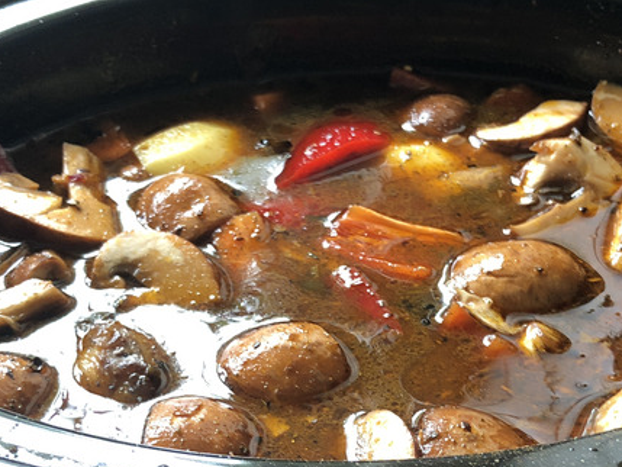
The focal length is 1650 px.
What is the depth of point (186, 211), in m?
0.471
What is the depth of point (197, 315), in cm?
43.9
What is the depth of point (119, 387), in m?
0.410
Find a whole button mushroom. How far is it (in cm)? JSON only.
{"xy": [524, 276], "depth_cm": 44.0}
